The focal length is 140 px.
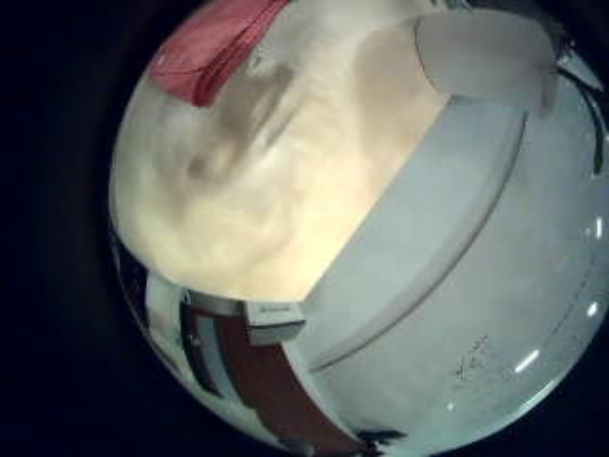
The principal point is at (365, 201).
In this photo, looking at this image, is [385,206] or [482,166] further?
[385,206]

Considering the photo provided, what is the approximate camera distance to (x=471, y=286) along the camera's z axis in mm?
426

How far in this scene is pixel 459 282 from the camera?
0.457 metres

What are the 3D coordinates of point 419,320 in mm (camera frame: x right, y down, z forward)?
(237, 527, 486)

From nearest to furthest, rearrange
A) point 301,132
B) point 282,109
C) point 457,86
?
point 282,109
point 301,132
point 457,86

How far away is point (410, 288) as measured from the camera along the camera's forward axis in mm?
572

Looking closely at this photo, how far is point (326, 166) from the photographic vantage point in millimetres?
178

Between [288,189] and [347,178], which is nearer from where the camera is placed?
[288,189]

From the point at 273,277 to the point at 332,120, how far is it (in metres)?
0.272

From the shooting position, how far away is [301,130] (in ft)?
0.458

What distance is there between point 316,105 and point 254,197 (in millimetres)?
127

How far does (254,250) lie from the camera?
169 mm

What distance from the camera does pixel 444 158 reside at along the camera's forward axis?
64.7cm

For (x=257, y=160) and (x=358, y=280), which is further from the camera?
(x=358, y=280)

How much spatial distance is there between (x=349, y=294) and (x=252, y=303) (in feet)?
2.091

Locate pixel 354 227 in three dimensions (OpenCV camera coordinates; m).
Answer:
(-0.021, 0.050, 0.268)

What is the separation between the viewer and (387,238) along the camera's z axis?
71.3cm

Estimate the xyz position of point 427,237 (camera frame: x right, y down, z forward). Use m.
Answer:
(0.277, 0.161, 0.602)

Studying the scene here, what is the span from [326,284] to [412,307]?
22.98 inches

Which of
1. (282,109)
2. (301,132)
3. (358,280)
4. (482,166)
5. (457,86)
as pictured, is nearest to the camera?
(282,109)

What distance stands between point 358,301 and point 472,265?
60.8cm

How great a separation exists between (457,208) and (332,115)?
0.616 m

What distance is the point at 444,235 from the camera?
562 millimetres
